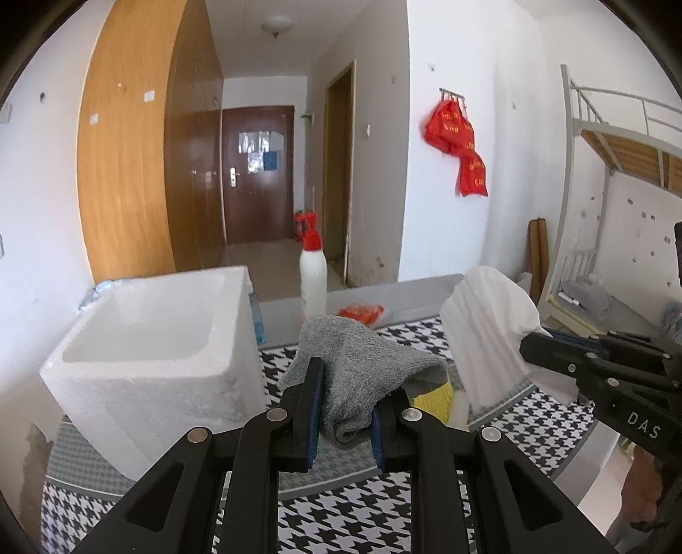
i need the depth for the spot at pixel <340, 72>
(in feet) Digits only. 5.7
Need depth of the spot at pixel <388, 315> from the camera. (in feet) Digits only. 1.6
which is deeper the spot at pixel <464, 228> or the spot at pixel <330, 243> spot at pixel <330, 243>
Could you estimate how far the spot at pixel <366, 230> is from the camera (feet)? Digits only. 6.2
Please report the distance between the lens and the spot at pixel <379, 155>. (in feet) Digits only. 5.0
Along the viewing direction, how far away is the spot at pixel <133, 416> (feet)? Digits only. 0.4
